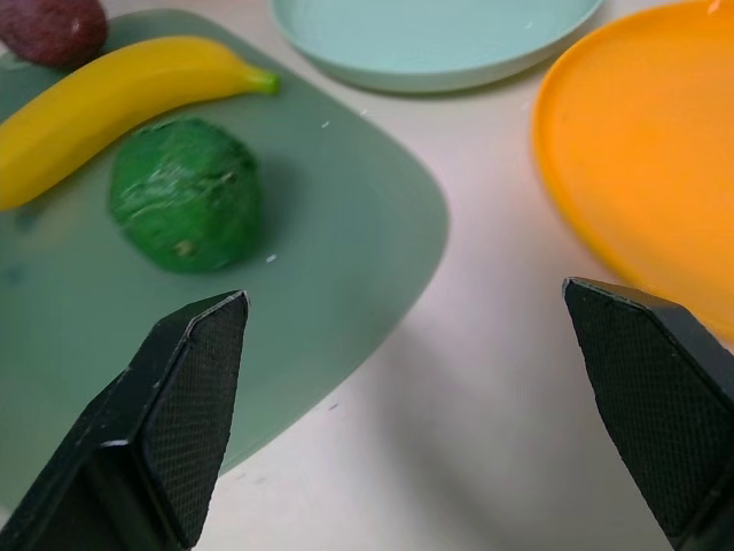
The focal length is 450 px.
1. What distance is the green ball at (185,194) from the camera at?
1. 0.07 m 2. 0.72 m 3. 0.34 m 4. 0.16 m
4. 0.16 m
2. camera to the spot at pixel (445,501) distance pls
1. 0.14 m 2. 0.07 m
1. 0.14 m
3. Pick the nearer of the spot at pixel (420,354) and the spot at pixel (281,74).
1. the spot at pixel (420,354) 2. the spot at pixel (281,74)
1. the spot at pixel (420,354)
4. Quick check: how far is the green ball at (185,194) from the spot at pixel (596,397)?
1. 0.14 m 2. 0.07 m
1. 0.14 m
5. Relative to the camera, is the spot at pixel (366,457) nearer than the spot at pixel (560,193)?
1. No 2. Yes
2. Yes
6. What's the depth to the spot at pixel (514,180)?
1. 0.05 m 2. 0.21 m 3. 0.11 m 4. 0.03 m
2. 0.21 m
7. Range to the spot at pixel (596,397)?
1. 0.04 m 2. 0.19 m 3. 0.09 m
3. 0.09 m
